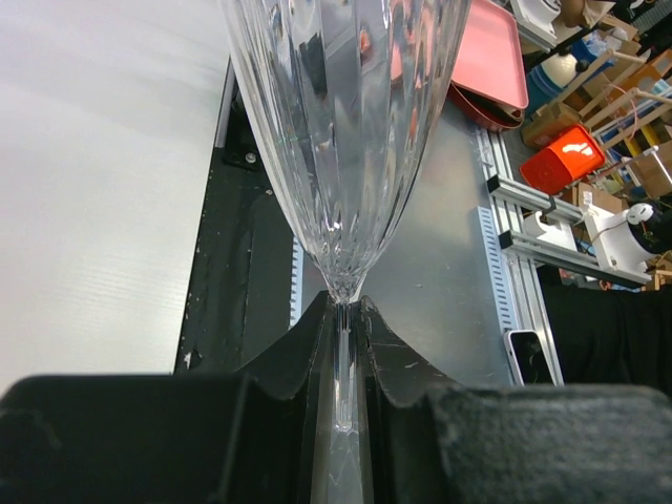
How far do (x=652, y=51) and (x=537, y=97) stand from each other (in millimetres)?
1775

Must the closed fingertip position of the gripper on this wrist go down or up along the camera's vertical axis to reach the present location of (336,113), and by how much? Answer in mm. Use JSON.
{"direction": "up", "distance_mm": 51}

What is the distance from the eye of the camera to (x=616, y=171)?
9.006ft

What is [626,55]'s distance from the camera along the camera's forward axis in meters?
2.752

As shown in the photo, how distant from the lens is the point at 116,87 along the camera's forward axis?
49.2 cm

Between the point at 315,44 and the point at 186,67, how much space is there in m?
0.554

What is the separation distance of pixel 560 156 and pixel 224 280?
259.0cm

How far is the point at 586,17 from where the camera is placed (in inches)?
50.73

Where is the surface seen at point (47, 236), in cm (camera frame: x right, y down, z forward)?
(-28.2, -1.5, 39.0)

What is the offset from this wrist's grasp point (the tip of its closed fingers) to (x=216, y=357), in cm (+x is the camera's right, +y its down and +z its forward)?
(-12.8, 8.8, 26.9)

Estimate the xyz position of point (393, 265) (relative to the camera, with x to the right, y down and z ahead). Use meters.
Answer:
(0.074, 0.018, 0.586)

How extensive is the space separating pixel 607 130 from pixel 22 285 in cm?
360.9

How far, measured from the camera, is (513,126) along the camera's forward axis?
88.2cm

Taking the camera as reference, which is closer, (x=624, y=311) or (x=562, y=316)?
(x=562, y=316)

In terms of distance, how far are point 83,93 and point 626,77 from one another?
3498mm

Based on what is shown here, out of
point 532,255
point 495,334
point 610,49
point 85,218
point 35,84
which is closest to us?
point 85,218

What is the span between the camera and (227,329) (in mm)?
435

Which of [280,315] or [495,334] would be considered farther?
[495,334]

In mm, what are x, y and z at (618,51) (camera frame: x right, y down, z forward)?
(1887, -1365, 2758)

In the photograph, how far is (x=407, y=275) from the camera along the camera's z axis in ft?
1.943

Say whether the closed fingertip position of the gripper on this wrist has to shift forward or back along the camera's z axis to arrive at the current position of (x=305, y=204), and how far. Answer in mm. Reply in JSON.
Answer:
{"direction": "back", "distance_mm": 45}

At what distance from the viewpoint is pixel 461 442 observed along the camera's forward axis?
0.032 m

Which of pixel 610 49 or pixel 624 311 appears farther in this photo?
pixel 610 49

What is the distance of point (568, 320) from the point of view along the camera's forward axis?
0.794m

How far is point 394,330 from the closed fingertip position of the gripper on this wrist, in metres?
0.406

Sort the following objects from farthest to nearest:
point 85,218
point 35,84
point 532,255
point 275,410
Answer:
point 532,255, point 35,84, point 85,218, point 275,410

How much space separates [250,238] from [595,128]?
133.86 inches
